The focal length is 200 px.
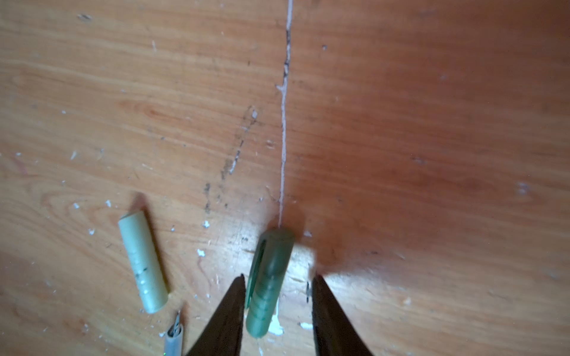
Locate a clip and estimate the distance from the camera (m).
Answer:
[271, 277], 0.095 m

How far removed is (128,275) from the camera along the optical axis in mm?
133

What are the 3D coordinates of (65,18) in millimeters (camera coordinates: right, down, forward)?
(-106, -72, 99)

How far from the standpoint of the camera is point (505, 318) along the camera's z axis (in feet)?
0.285

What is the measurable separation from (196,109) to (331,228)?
83 millimetres

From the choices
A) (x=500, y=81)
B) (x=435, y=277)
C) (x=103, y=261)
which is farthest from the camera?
(x=103, y=261)

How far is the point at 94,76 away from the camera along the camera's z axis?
0.103 m

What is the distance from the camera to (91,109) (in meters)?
0.108

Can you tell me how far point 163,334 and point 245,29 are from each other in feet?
0.603

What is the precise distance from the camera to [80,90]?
0.107 meters

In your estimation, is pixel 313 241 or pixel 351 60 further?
pixel 313 241

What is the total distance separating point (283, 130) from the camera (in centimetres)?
8.9

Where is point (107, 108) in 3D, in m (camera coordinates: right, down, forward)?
(-0.091, -0.032, 0.106)

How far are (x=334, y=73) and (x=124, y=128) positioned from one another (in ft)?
0.359

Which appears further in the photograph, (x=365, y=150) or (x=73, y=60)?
(x=73, y=60)

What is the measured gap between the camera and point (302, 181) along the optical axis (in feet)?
0.303

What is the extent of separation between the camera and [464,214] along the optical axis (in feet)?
0.266

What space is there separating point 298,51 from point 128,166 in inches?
4.18
